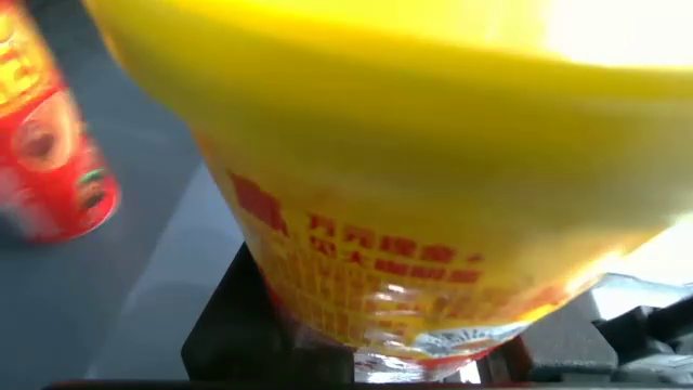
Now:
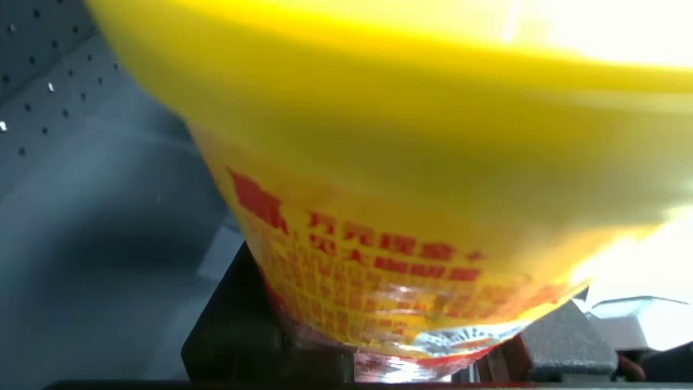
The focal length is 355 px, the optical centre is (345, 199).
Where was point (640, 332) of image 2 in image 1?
[594, 305]
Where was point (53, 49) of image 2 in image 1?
out of view
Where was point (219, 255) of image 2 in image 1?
[174, 238]
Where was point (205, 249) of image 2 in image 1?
[160, 233]
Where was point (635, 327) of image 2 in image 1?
[590, 301]
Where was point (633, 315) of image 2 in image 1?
[589, 290]
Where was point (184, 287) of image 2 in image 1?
[137, 271]
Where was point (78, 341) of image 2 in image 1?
[18, 330]
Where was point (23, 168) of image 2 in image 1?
out of view
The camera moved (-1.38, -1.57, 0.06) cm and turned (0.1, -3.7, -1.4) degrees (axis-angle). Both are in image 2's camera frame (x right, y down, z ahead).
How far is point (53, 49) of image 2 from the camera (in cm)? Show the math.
Match in image 1: out of view, so can't triangulate
Depth by eye ≈ 28.6 cm
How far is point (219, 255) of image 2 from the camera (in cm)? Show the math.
Match in image 1: (174, 238)
Lens distortion: small
Without the rotation = (174, 238) rotated by (-0.1, 3.7, 1.4) degrees = (201, 234)
Parallax in y = 234 - 255 = -21 px
Pixels from centre = 234 - 199 = 35 px
Depth = (focal length * move down - pixels from centre * move ahead) / parallax = (355 * (-1.57) - 35 * 0.06) / (-21) = (-557.35 - 2.1) / (-21) = -559.45 / (-21) = 26.6 cm
